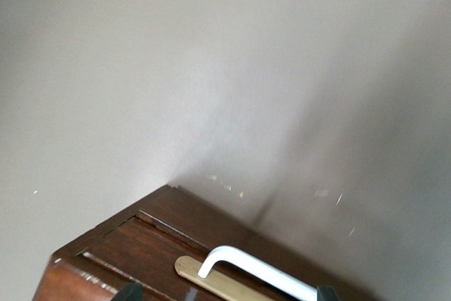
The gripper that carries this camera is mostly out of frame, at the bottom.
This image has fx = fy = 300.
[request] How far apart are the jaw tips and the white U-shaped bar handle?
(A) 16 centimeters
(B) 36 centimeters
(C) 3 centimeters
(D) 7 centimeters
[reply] (D)
